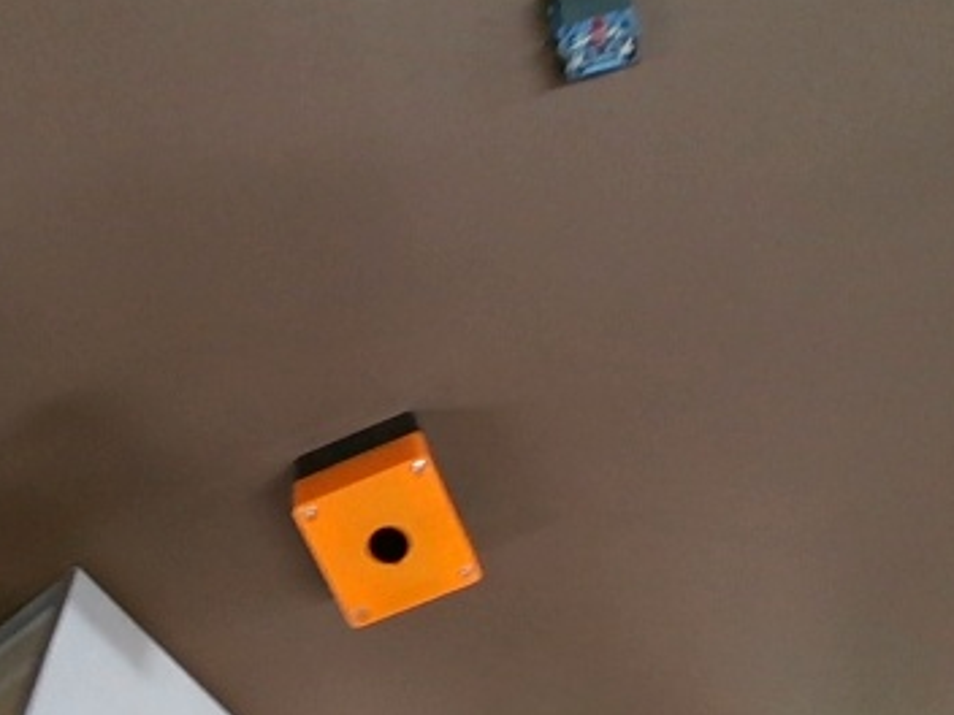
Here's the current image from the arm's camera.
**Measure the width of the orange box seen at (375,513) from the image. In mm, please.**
I'd say 75 millimeters.

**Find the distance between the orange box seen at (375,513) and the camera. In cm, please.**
Roughly 52.4 centimeters.

